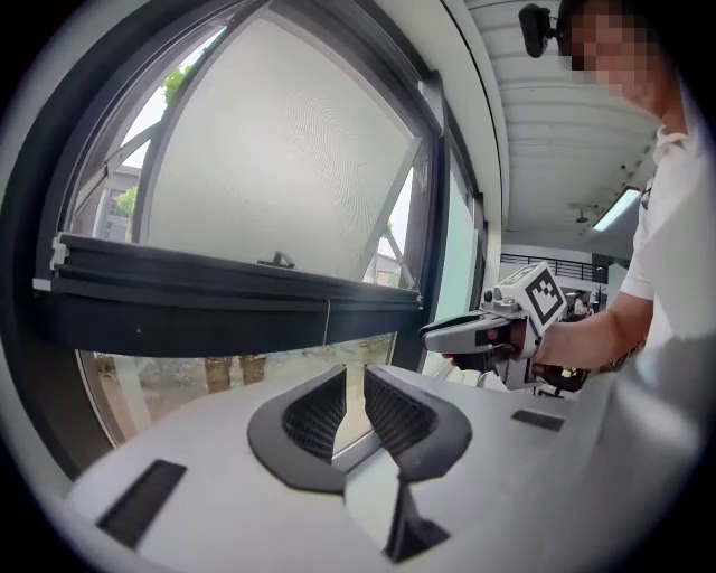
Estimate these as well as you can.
Give me the depth of the point at (236, 176).
348 mm
I need the actual distance from the point at (444, 226) to the point at (285, 320), not the on-screen one.
636 mm
Tell me the distance from the camera to the bar seen at (225, 293).
174 mm
